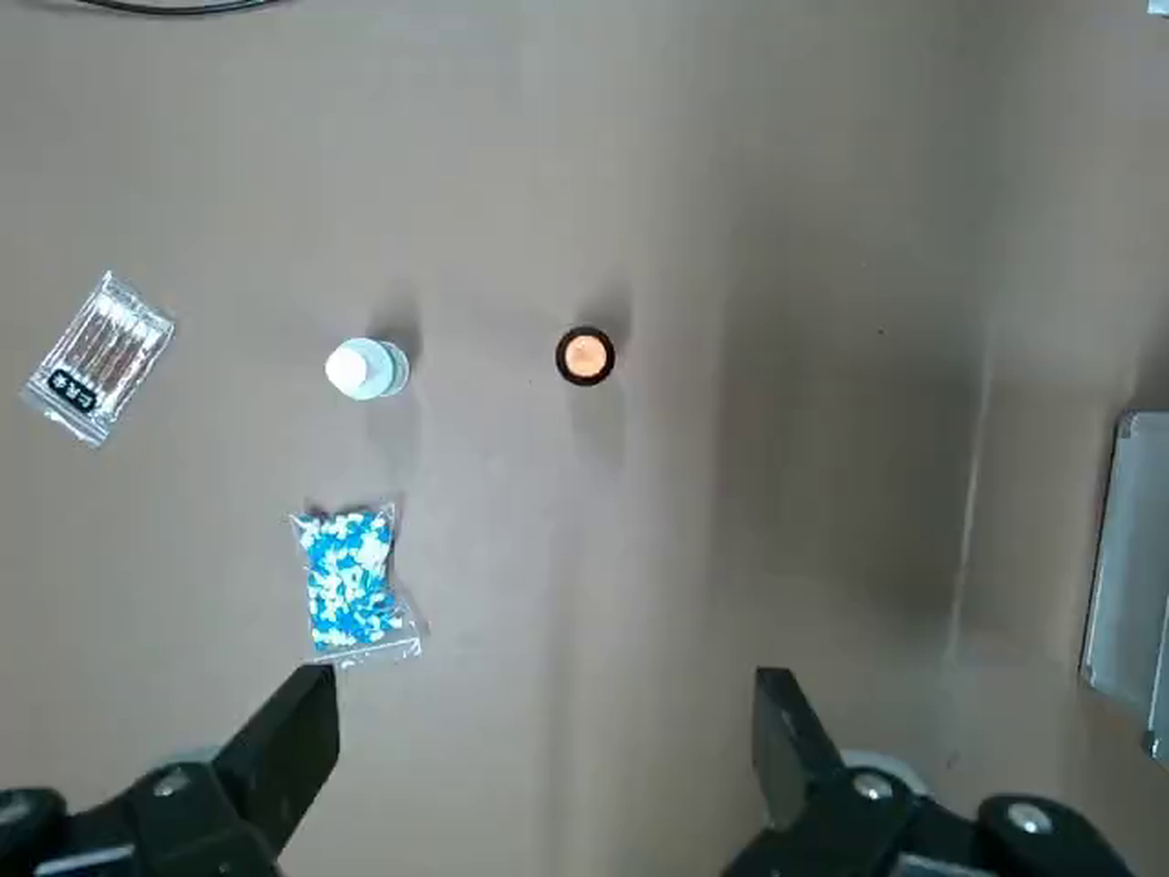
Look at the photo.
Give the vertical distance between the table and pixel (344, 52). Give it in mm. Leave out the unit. 0
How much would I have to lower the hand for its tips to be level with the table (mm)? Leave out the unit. 450
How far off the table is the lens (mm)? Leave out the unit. 600
